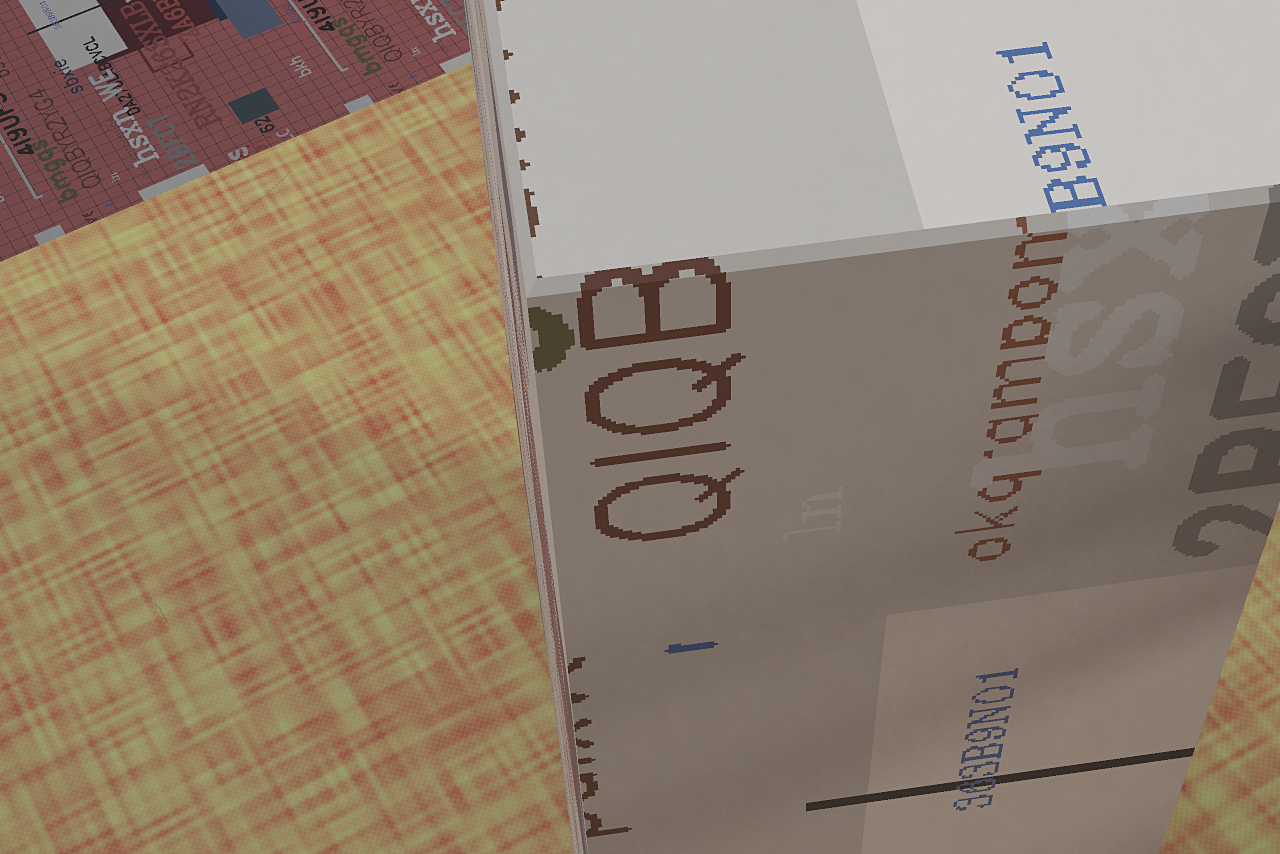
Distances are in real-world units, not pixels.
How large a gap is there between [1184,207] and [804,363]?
2.6 centimetres

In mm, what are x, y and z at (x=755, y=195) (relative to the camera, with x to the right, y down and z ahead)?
(7, -15, 141)

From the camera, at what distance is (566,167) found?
144mm

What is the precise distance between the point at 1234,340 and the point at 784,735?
0.056 metres

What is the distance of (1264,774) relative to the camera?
0.459 meters

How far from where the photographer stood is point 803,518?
6.36 inches

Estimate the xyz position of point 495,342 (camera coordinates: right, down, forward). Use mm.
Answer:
(-35, -21, 536)

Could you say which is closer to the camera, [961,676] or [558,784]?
[961,676]

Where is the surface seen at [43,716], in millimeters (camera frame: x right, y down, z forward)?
(-129, 62, 477)

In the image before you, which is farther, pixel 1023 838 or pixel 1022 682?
pixel 1023 838

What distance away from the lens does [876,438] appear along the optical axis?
0.155 m

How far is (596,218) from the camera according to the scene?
0.141 m

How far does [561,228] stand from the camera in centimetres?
14.0

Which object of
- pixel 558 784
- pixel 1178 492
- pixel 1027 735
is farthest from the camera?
pixel 558 784

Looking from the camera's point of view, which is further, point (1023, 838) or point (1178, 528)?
point (1023, 838)

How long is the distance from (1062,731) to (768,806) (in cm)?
2.7

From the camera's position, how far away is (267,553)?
501 mm

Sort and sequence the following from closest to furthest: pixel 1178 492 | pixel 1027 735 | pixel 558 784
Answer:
pixel 1178 492, pixel 1027 735, pixel 558 784

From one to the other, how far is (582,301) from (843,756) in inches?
2.65

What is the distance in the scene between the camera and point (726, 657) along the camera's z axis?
0.576 feet

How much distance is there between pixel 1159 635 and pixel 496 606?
31.8 centimetres

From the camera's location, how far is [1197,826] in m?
0.453

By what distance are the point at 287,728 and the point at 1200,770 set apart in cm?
19.3
